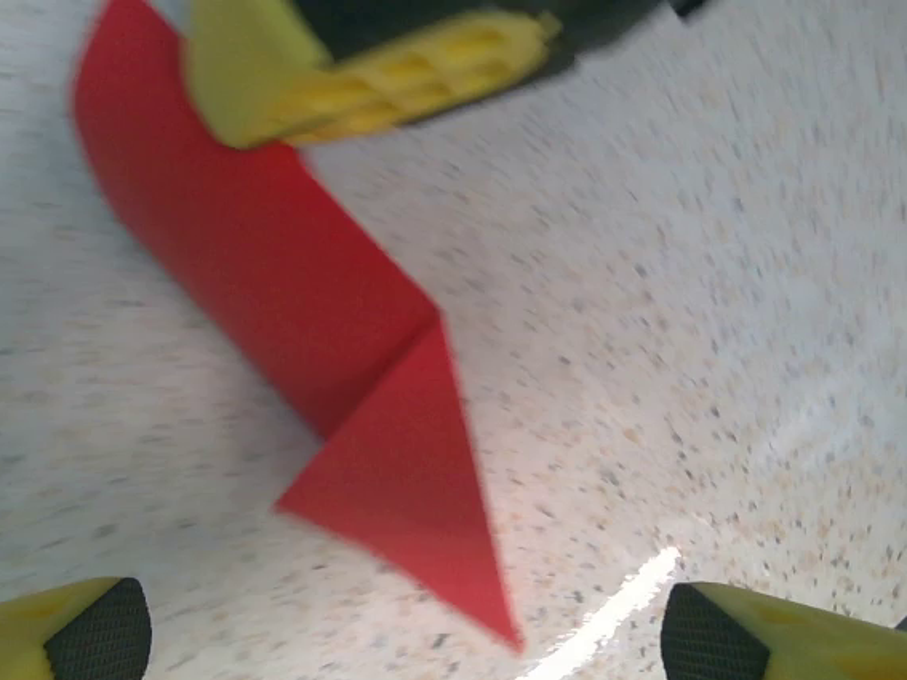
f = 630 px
<question>Which direction, left or right, aligns the end effector with the red paper at <328, 319>?</question>
<answer>Left</answer>
<question>In the camera's picture, would you move the gripper up or down to point at the red paper at <328, 319>?</question>
<answer>Up</answer>
<question>I need the approach-axis distance from the fingertips to the red paper at <328, 319>.</question>
<answer>Approximately 0.06 m</answer>
